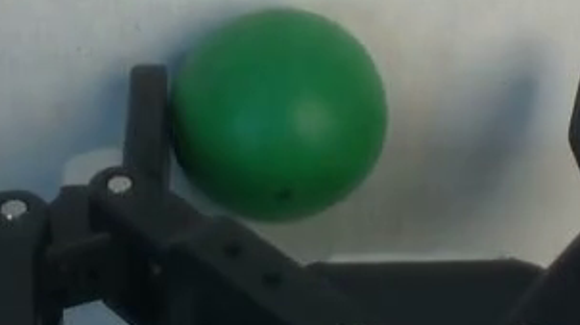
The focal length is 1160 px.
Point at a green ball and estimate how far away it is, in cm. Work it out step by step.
Location: (277, 95)
Edges: (173, 115), (386, 115)
Size in pixels = 386 - 173 = 213 px
Actual size ≈ 4.1 cm
Distance from the camera = focal length · actual size / size in pixels = 1160 · 4.1 / 213 = 22.3 cm
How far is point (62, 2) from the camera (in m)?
0.24
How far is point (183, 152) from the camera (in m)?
0.23
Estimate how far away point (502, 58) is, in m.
0.26
